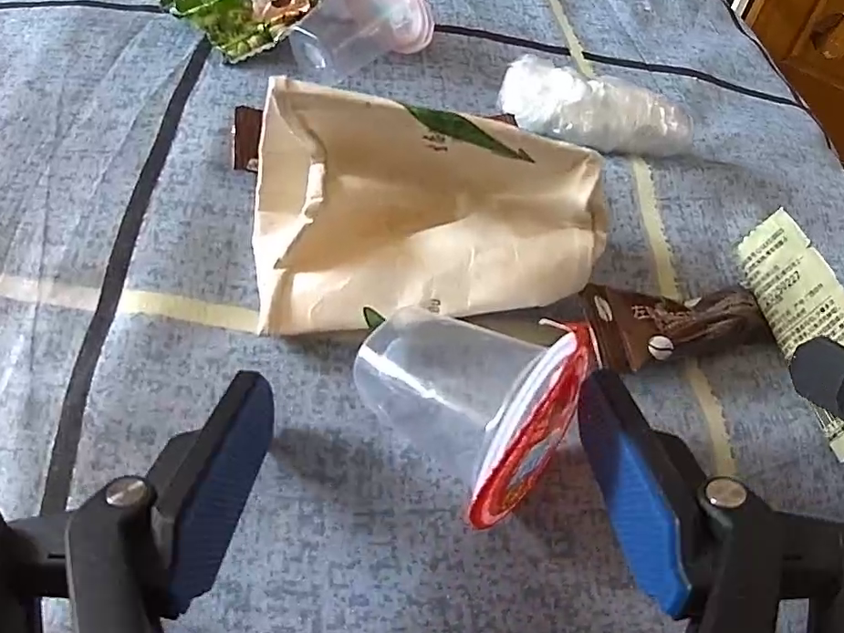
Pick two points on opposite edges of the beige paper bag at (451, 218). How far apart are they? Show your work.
Real span: about 9.3 cm
Edges: (255, 205), (606, 229)
Span in the image = sqrt((606 - 255)^2 + (229 - 205)^2) = 352 px
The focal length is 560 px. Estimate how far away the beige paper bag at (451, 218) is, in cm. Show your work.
Depth = focal length * real span / span in the image = 560 * 9.3 / 352 = 14.8 cm
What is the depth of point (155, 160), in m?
0.166
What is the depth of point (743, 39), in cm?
31.8
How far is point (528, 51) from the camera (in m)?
0.245
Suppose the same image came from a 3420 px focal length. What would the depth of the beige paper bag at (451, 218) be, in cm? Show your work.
Depth = focal length * real span / span in the image = 3420 * 9.3 / 352 = 90.4 cm
